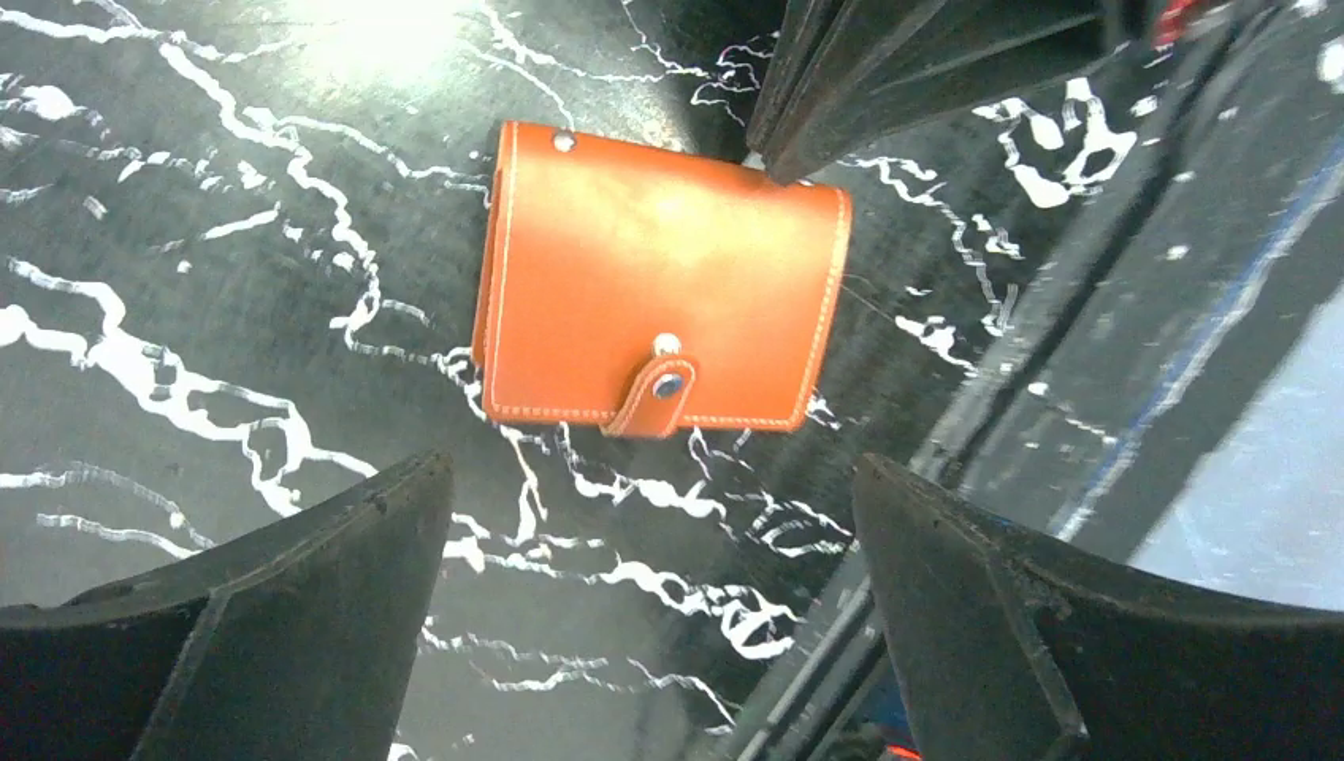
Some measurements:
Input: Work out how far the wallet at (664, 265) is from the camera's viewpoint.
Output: Close to 19.4 cm.
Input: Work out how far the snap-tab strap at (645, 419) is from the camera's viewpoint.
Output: Close to 20.7 cm.
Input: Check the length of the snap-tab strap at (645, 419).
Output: I'd put the snap-tab strap at (645, 419) at 3.0 cm.
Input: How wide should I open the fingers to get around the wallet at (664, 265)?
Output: I'd put it at 10.6 cm.
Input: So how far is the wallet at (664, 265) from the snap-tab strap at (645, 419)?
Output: Roughly 4.6 cm.
